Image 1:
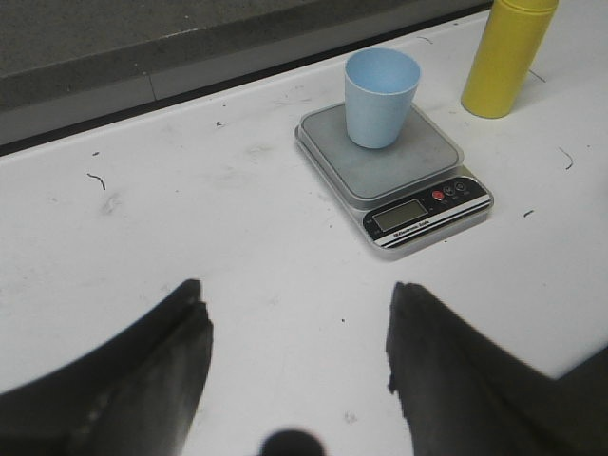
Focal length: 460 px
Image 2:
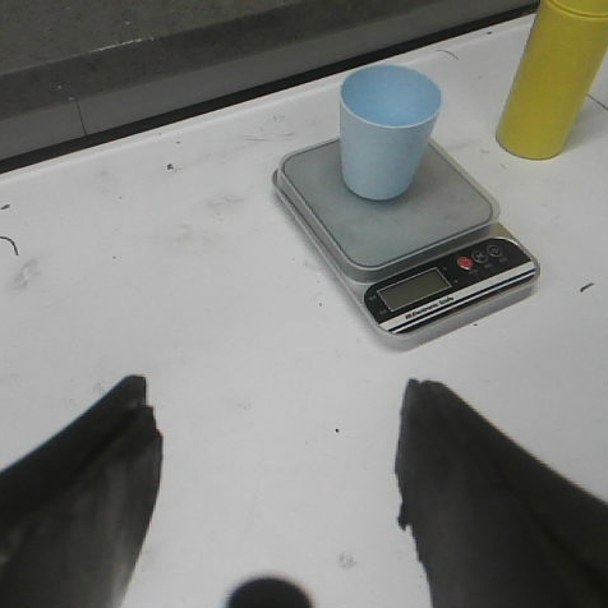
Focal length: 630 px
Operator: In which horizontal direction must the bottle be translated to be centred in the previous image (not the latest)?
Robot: Left.
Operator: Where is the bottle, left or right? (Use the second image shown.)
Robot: Right.
